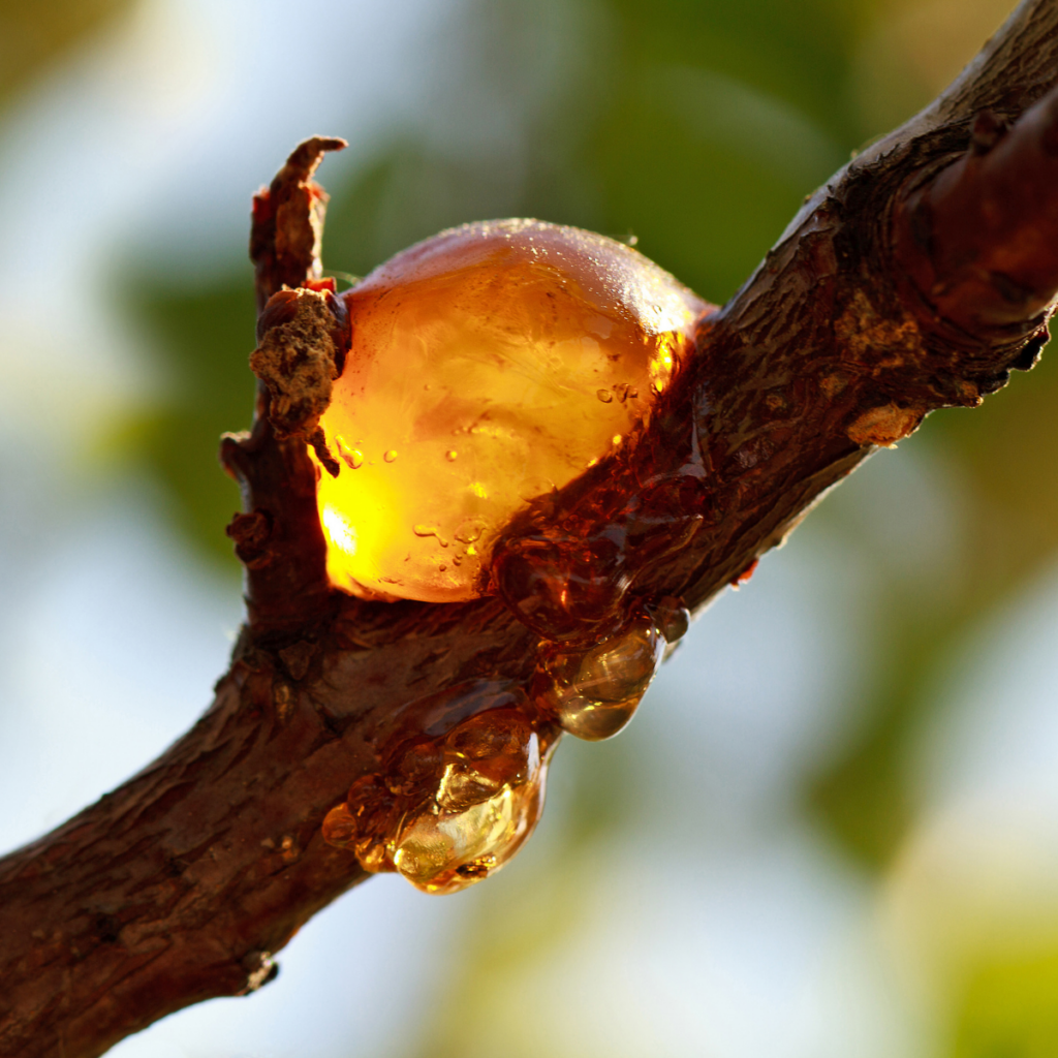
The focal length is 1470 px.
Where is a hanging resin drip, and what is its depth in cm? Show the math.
Pixel: (449, 801)
Edges: (356, 853), (554, 744)
Apparent size = √((554 − 356)² + (853 − 744)²) = 226 px
True size ≈ 1.0 cm
Distance = focal length × true size ÷ apparent size = 1470 × 1.0 ÷ 226 = 6.5 cm
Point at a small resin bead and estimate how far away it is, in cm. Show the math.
Pixel: (485, 395)
Edges: (329, 576), (624, 246)
Apparent size = √((624 − 329)² + (576 − 246)²) = 443 px
True size ≈ 1.9 cm
Distance = focal length × true size ÷ apparent size = 1470 × 1.9 ÷ 443 = 6.3 cm
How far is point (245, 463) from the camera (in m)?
0.07
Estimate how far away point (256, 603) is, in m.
0.07
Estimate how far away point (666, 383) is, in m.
0.07
